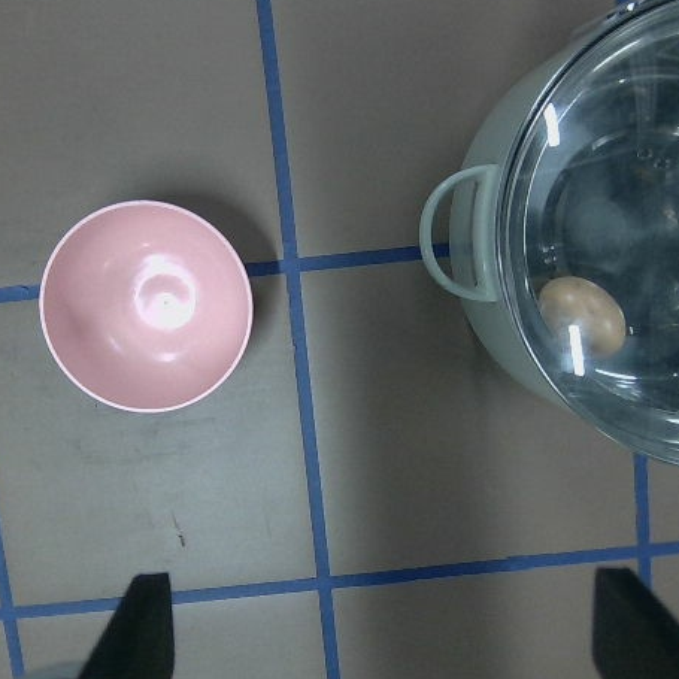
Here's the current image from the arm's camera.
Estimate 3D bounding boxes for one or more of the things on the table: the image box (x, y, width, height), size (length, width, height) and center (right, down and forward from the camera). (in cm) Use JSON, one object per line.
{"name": "pink bowl", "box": [39, 201, 213, 211], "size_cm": [13.2, 13.1, 5.1], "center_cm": [-12.5, -2.3, 46.5]}

